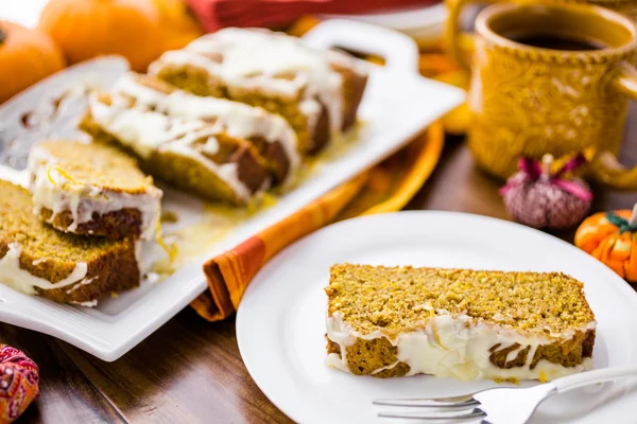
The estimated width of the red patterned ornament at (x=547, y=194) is 4.4 cm.
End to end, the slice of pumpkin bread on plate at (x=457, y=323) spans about 10.5 cm.
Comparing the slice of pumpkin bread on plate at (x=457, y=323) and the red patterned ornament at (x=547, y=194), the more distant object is the red patterned ornament.
